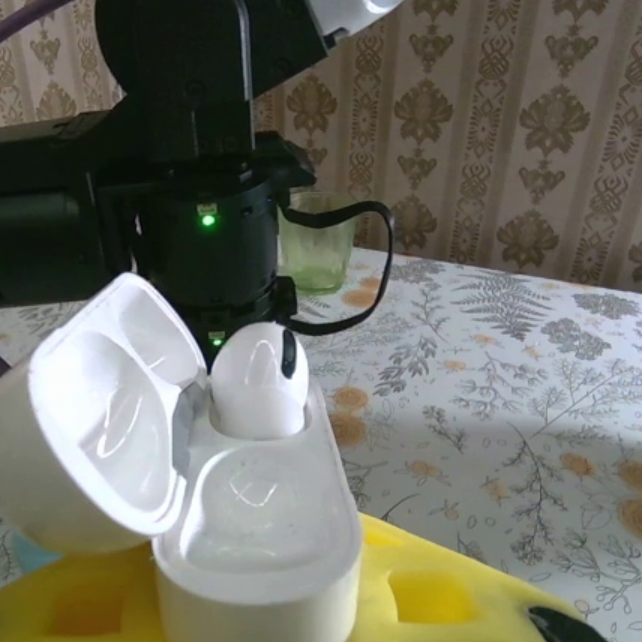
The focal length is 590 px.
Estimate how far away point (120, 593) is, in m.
0.072
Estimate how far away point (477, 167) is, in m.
0.682
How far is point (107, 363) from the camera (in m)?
0.071
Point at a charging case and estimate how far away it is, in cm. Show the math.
Position in the image: (260, 549)
Edge pixels: (44, 342), (350, 632)
Apparent span = sqrt((350 - 44)^2 + (632 - 342)^2) = 422 px
True span ≈ 4.4 cm
Distance from the camera = focal length * true span / apparent span = 590 * 4.4 / 422 = 6.2 cm
